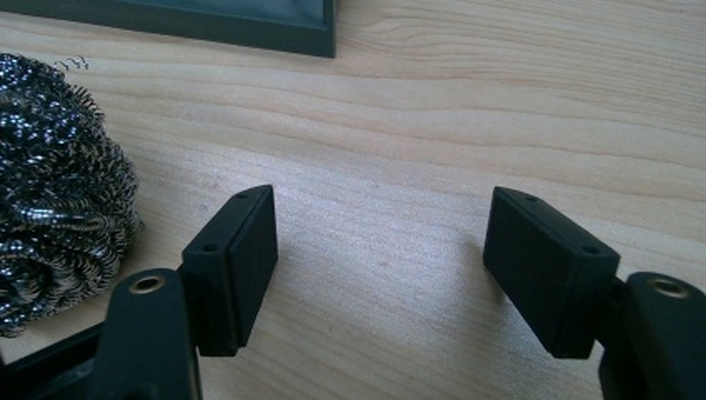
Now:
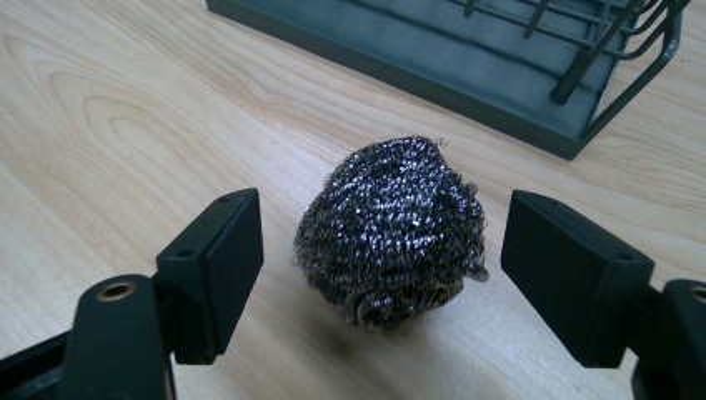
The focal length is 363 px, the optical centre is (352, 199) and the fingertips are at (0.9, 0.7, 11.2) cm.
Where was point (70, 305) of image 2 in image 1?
out of view
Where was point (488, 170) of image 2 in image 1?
[230, 94]
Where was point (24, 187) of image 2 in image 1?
out of view
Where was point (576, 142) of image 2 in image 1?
[323, 31]
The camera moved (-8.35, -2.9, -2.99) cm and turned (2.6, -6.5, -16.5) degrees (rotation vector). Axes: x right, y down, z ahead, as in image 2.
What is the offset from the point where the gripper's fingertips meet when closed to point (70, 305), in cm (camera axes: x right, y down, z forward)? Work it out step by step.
Match in image 1: out of view, so can't triangulate
Depth by eye ≈ 13.1 cm
Right of the camera = (x − centre x) × depth / focal length = (70 − 352) × 13.1 / 363 = -10.2 cm
Down from the camera = (y − centre y) × depth / focal length = (305 − 199) × 13.1 / 363 = 3.8 cm
From the fingertips = (right, down, depth) − fingertips = (-10.2, 3.8, 13.1) − (0.9, 0.7, 11.2) = (-11.1, 3.1, 1.9) cm
Between the fingers? no
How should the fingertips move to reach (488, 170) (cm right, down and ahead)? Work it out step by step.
Match in image 1: (230, 94)
Lens distortion: small
With the camera's turn undone = (230, 94) rotated by (-2.6, 6.5, 16.5) degrees = (306, 91)
Disparity in x = 306 − 488 = -182 px
Pixels from centre = 306 − 352 = -46 px
Depth = (focal length × move right − pixels from centre × move ahead) / disparity = (363 × (-8.35) − (-46) × (-2.99)) / (-182) = (-3031.05 − 137.54) / (-182) = -3168.59 / (-182) = 17.4 cm
Right of the camera = (x − centre x) × depth / focal length = (488 − 352) × 17.4 / 363 = 6.5 cm
Down from the camera = (y − centre y) × depth / focal length = (170 − 199) × 17.4 / 363 = -1.4 cm
From the fingertips = (right, down, depth) − fingertips = (6.5, -1.4, 17.4) − (0.9, 0.7, 11.2) = (5.6, -2.1, 6.2) cm
Between the fingers? no
